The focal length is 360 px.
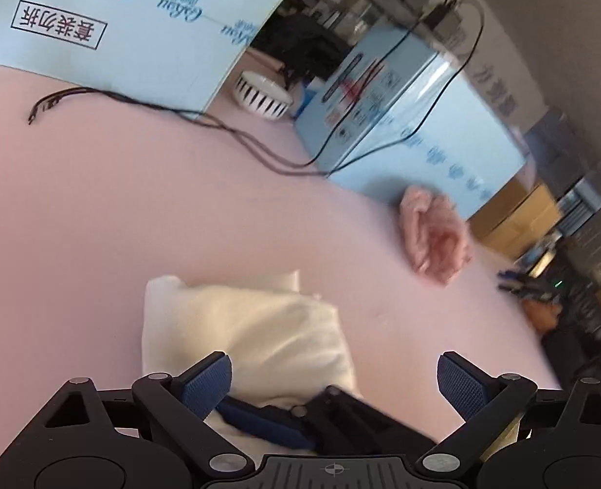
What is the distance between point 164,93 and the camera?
412mm

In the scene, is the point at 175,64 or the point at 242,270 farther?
the point at 175,64

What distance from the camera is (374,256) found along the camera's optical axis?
1.654ft

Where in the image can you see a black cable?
(158, 106)

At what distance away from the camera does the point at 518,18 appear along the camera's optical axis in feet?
10.373

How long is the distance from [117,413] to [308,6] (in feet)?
13.074

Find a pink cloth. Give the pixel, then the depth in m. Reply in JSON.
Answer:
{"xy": [433, 239], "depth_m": 0.571}

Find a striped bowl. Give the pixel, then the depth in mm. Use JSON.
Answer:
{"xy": [263, 96], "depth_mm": 565}

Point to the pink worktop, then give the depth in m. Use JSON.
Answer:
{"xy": [92, 205], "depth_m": 0.264}

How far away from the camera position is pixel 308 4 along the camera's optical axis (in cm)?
318.2

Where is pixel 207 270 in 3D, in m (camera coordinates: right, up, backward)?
(-0.078, -0.021, -0.297)

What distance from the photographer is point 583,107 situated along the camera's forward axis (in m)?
3.612

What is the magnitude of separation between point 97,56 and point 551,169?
664.2 cm

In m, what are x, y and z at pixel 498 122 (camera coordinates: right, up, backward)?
(0.375, 0.244, -0.599)

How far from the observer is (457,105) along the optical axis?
54.2 centimetres

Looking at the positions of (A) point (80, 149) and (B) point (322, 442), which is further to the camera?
(A) point (80, 149)

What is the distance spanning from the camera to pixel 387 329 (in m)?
0.391

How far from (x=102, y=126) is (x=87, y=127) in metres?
0.019

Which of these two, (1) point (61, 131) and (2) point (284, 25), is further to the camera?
(2) point (284, 25)

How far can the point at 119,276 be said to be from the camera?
0.781ft

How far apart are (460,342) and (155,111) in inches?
20.81
